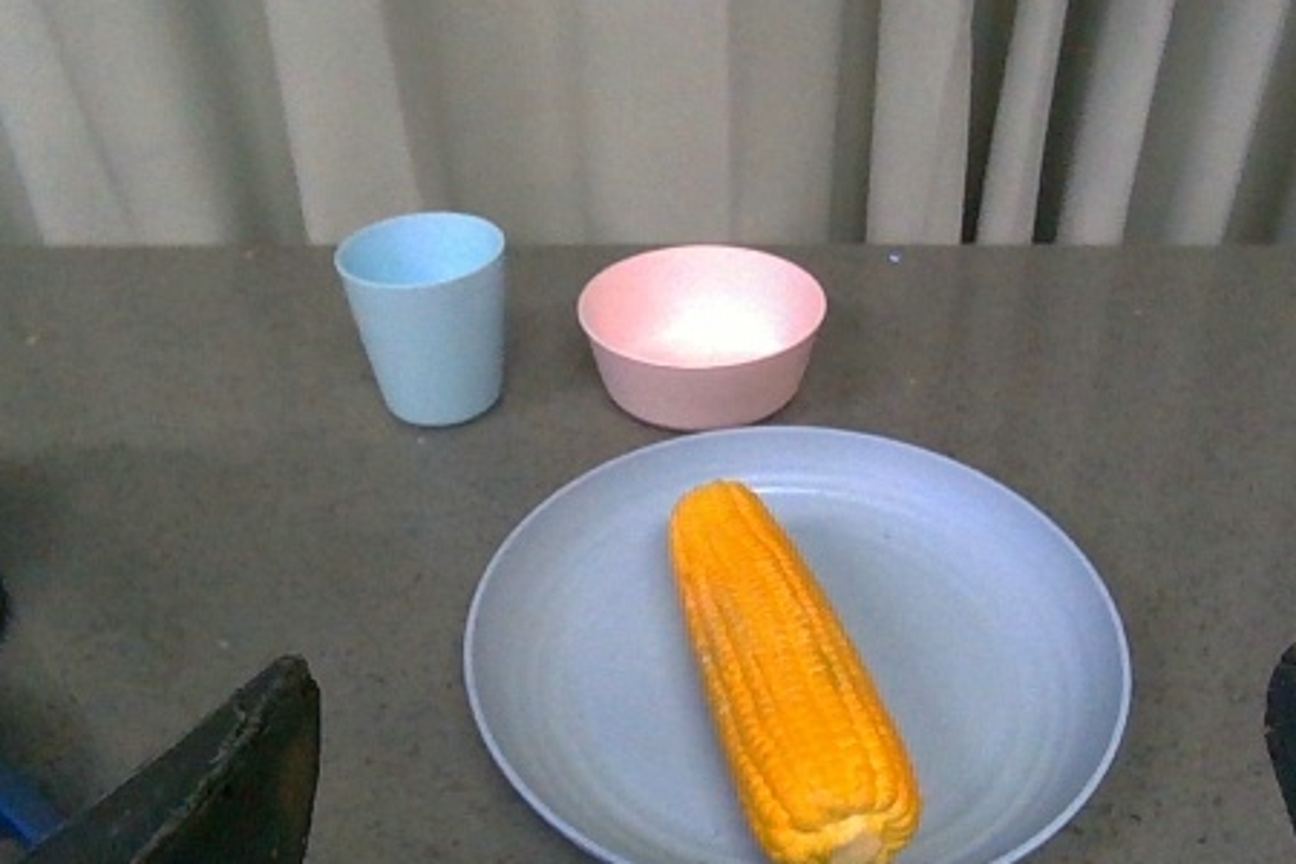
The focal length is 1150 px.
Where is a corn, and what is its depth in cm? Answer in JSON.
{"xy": [825, 779], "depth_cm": 32.7}
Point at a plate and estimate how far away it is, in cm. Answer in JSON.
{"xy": [986, 626], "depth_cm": 42.7}
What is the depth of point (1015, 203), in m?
0.707
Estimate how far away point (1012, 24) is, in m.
0.654
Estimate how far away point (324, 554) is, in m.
0.478
